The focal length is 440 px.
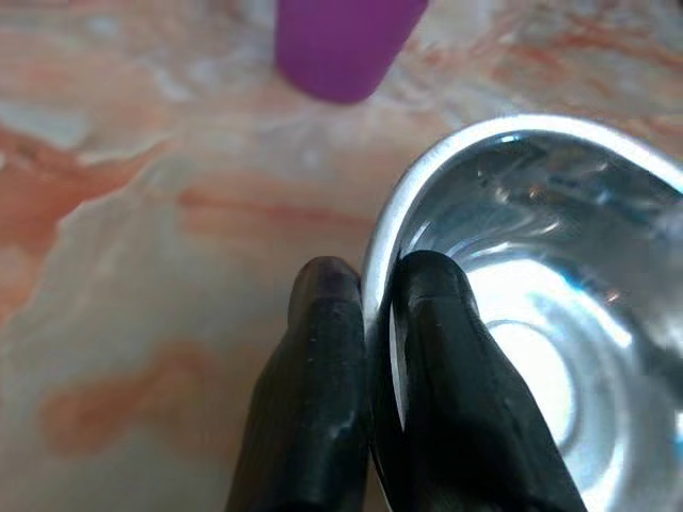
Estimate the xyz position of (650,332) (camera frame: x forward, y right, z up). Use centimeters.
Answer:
(14.4, 10.3, -2.6)

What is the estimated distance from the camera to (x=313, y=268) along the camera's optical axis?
0.10 m

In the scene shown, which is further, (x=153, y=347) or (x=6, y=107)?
(x=6, y=107)

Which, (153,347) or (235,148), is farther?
(235,148)

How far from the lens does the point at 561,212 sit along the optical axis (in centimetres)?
14.0

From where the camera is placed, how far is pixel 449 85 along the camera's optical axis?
0.25m

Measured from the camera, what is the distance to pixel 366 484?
57 mm

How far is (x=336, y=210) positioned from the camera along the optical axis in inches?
6.55

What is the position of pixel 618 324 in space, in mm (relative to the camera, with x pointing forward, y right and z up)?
(149, 95, -24)

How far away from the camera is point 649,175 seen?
12.3 centimetres

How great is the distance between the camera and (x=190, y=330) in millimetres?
123

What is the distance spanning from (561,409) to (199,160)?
15.5 cm

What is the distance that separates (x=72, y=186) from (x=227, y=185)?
49 millimetres

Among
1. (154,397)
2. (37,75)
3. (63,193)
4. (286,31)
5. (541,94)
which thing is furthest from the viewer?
(541,94)

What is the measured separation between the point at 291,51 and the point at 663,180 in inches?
5.79

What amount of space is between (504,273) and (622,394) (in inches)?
2.20

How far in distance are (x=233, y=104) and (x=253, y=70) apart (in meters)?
0.03

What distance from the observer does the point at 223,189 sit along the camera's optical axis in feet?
0.51

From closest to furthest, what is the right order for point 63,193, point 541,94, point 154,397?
point 154,397, point 63,193, point 541,94

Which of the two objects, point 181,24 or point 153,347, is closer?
point 153,347

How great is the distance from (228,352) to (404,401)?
68mm

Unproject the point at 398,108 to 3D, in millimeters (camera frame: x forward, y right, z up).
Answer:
(221, 28, 76)

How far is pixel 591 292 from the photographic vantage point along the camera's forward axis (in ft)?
0.50
